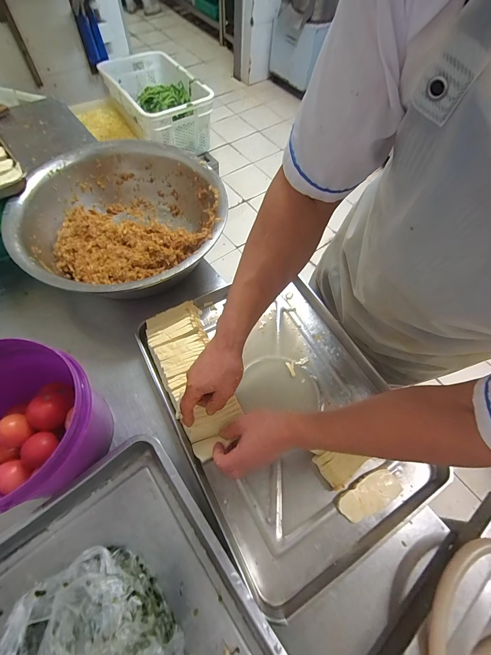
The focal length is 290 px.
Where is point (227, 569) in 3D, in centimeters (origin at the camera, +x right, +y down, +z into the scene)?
(-2.5, 33.8, 40.3)

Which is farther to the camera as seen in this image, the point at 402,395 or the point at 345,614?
the point at 345,614

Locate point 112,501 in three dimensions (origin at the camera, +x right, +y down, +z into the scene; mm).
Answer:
(-220, 287, 476)

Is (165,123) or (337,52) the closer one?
(337,52)

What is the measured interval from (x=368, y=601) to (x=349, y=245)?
24.11 inches

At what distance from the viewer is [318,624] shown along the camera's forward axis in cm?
44.8

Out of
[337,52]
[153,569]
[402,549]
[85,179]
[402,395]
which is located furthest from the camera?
[85,179]

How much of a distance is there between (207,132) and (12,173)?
5.146 feet

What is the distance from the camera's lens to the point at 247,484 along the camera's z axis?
0.527m

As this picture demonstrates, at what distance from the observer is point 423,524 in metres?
0.526

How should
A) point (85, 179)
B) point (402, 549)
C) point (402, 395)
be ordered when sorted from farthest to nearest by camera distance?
point (85, 179), point (402, 549), point (402, 395)

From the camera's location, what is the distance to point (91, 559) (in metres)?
0.425

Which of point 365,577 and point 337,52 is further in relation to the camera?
point 365,577

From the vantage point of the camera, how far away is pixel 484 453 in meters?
0.325

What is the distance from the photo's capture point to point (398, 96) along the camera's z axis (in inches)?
10.05

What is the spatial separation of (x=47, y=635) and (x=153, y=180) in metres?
0.906

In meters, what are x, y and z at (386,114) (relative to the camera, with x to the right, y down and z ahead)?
(0.131, -0.197, 0.268)

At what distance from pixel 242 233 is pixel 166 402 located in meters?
1.543

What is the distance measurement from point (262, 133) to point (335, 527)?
263.5 cm

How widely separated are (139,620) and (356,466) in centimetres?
36.8

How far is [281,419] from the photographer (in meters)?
0.457

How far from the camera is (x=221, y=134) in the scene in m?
2.317

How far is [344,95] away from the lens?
0.870 feet
